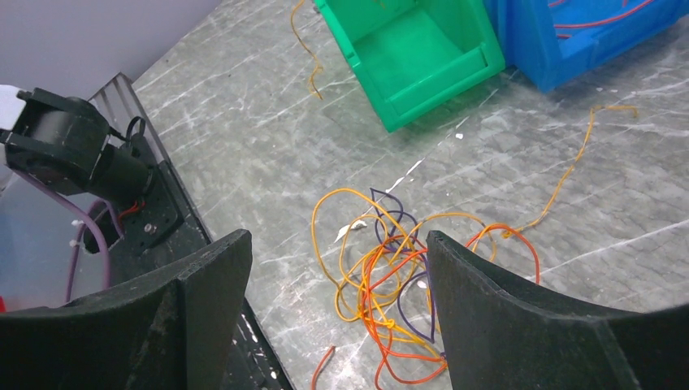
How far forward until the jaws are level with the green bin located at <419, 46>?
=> 0.298 metres.
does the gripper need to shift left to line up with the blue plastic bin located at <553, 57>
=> No.
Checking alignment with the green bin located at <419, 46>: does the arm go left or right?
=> Right.
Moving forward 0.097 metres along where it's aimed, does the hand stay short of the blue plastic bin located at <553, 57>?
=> Yes.
